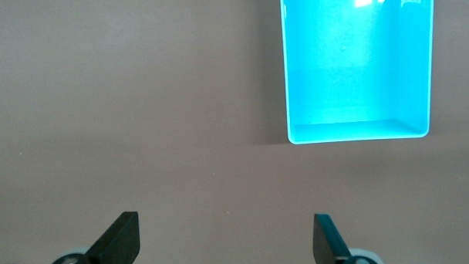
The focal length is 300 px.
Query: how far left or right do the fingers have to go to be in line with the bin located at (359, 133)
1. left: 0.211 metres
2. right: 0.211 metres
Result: 2. right: 0.211 metres
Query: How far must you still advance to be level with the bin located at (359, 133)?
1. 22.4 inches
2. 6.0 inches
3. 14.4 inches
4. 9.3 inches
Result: 3. 14.4 inches
